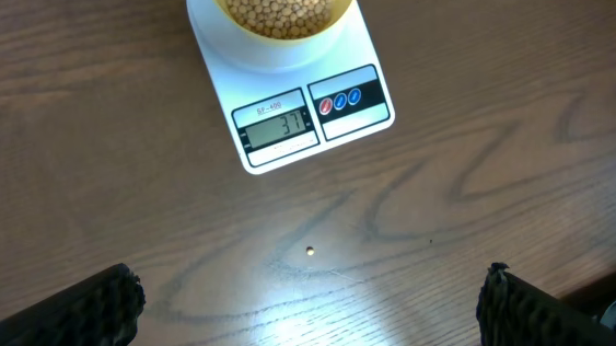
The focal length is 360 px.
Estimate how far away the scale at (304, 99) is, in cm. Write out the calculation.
Actual size ≈ 15.0 cm
Edges: (211, 76), (363, 21)
Size in pixels = √((363 - 211)² + (76 - 21)²) = 162 px
Depth = focal length · actual size / size in pixels = 360 · 15.0 / 162 = 33.3 cm
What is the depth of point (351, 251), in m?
0.349
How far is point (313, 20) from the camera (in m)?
0.305
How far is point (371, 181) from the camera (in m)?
0.354
